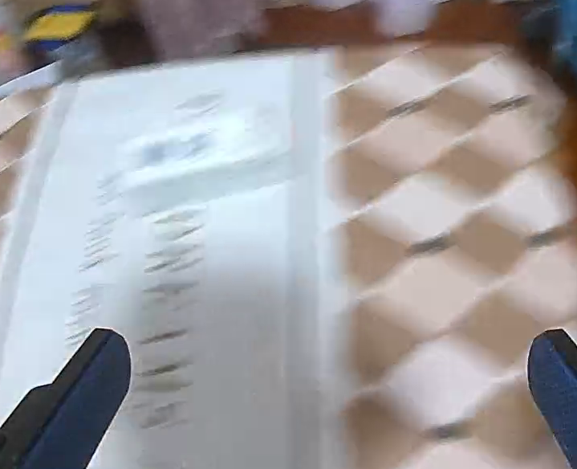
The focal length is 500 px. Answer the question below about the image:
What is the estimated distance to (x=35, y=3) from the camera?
0.921m

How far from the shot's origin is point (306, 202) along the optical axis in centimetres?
33.2

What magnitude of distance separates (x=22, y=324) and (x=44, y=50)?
2.732ft

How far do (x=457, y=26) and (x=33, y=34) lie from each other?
0.950 meters

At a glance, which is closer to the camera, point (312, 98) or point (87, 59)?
point (312, 98)

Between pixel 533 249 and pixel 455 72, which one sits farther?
pixel 455 72

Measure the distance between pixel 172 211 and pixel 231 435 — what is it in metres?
0.157

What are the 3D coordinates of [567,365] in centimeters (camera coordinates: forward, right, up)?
(8.7, 5.6, -2.8)

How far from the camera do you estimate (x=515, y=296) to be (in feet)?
0.928

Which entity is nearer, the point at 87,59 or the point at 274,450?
the point at 274,450

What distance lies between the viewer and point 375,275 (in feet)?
0.991

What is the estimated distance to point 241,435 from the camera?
0.874 feet

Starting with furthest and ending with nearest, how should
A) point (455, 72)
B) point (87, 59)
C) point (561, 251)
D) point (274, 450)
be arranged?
point (87, 59) > point (455, 72) > point (561, 251) > point (274, 450)

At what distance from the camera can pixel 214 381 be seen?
28.2 centimetres

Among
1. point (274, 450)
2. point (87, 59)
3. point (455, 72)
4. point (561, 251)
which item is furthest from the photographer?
point (87, 59)

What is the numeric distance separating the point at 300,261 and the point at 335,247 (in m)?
0.024

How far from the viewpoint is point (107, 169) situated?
0.365 meters

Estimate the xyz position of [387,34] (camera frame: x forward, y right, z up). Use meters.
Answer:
(1.014, 0.216, 0.442)

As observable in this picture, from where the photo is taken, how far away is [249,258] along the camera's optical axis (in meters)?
0.317

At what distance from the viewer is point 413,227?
12.36 inches

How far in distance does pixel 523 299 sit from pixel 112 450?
26.9 cm

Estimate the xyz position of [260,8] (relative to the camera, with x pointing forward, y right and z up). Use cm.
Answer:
(105.0, -7.1, 51.6)

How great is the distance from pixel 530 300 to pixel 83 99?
1.292ft
